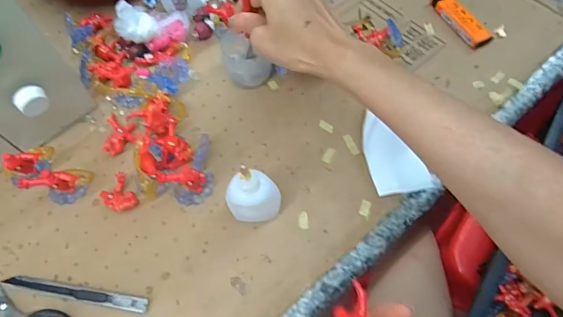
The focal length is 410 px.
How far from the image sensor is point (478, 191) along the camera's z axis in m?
0.255

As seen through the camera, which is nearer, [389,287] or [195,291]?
[195,291]

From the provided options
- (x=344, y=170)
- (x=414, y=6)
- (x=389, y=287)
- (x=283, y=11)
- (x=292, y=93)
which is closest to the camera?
(x=283, y=11)

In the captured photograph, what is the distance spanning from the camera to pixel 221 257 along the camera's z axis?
14.06 inches

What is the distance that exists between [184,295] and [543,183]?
269mm

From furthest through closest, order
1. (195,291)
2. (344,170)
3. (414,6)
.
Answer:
(414,6) → (344,170) → (195,291)

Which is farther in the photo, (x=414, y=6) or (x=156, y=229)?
(x=414, y=6)

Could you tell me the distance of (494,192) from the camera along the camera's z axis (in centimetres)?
24.6

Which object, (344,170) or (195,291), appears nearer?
(195,291)

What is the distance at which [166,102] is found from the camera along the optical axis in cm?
40.8

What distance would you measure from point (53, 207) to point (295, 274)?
0.236 metres

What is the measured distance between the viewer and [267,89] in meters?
0.428

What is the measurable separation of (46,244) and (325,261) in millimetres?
253

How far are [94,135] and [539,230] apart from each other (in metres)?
0.383

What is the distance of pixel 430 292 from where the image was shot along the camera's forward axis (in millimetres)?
554

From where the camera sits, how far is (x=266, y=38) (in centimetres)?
31.9

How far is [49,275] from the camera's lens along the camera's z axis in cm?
35.5

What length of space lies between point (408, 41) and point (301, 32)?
0.195m

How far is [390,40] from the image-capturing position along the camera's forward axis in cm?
43.7

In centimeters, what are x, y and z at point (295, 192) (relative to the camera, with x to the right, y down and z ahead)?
(1.1, 2.9, 37.7)

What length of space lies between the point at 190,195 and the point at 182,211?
0.016 meters

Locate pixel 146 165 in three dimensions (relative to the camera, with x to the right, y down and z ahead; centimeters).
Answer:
(-12.0, 0.6, 35.3)

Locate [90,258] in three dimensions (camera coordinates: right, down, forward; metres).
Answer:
(-0.171, 0.088, 0.361)
